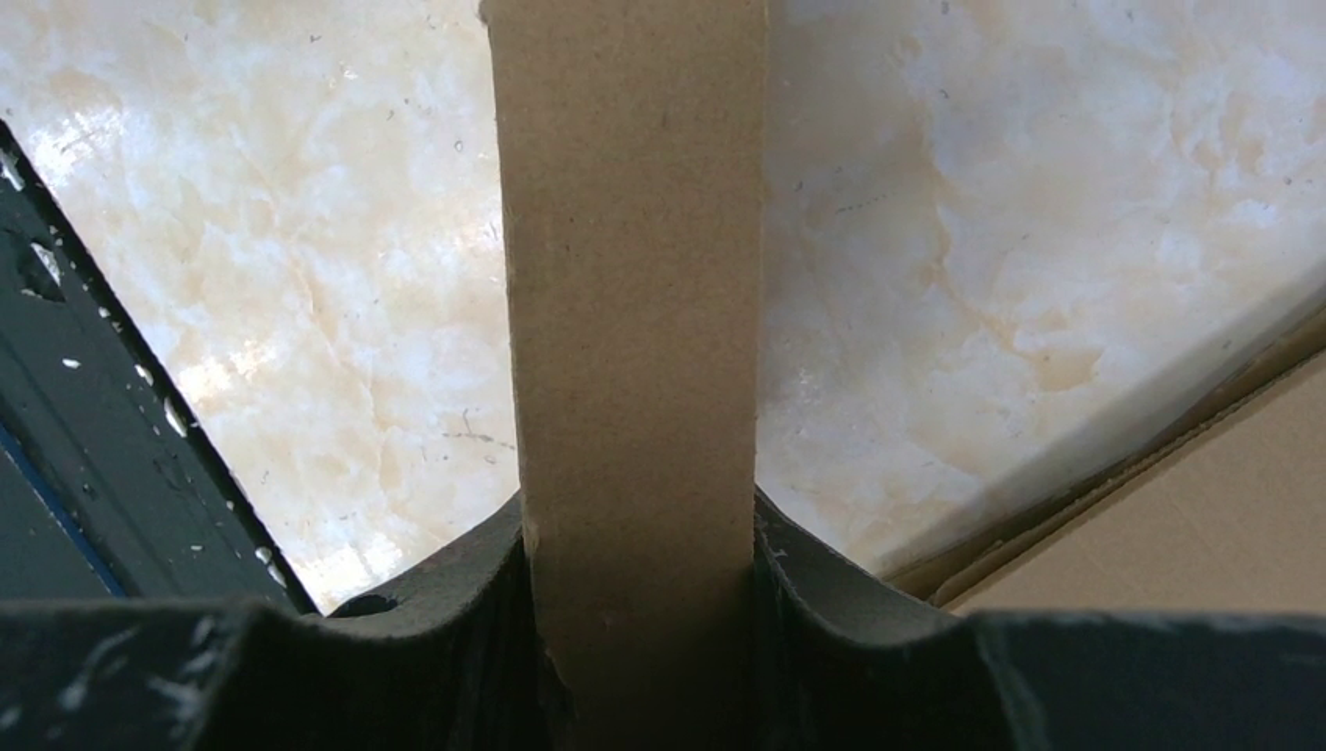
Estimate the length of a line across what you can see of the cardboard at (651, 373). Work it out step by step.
True span ≈ 2.8 cm
Edges: (513, 373), (754, 373)
Apparent span = 754 − 513 = 241 px
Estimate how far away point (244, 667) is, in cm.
3.5
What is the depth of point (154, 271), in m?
0.226
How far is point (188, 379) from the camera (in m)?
0.236
